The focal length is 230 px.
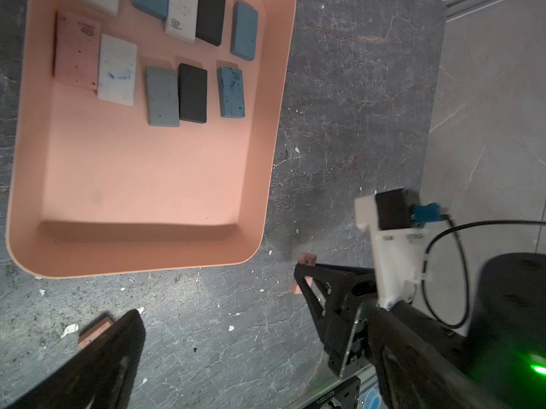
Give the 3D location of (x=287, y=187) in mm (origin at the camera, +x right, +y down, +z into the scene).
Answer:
(17, -22, 296)

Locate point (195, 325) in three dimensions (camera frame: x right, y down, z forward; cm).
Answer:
(-8.5, 12.3, 25.0)

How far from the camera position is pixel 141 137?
0.19 meters

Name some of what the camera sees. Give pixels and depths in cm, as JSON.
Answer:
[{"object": "pink eraser", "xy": [306, 258], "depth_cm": 27.1}, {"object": "storage box", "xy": [142, 177], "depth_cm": 19.3}]

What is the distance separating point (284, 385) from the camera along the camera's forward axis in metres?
0.35

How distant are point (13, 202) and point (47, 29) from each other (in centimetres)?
10.7

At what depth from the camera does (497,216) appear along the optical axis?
485mm

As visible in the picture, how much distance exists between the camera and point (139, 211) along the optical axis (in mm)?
196

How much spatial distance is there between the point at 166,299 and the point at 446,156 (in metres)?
0.62

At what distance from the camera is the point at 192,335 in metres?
0.25

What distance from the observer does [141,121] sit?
0.608ft

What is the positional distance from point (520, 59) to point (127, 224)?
0.70 m

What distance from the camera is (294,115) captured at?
0.948 feet

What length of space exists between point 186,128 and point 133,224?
0.09 m

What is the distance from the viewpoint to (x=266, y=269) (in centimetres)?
29.8

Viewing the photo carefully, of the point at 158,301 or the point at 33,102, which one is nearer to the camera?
the point at 33,102

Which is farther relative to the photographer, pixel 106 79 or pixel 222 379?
pixel 222 379

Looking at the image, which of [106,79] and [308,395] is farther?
[308,395]
